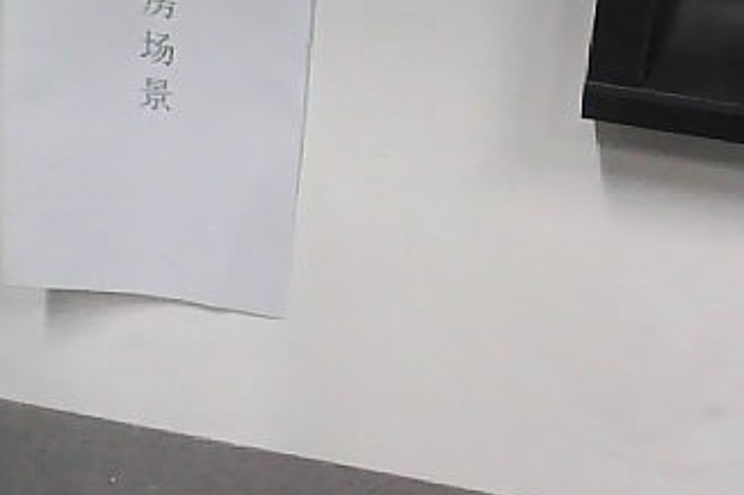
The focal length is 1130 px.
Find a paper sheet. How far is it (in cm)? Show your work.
Pixel: (156, 39)
Edges: (4, 79), (304, 104)
Size in pixels = sqrt((304 - 4)^2 + (104 - 79)^2) = 301 px
Real size: about 20.1 cm
Depth = focal length * real size / size in pixels = 1130 * 20.1 / 301 = 75.5 cm
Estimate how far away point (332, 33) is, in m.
0.780
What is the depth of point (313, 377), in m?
0.864
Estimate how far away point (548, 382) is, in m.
0.836
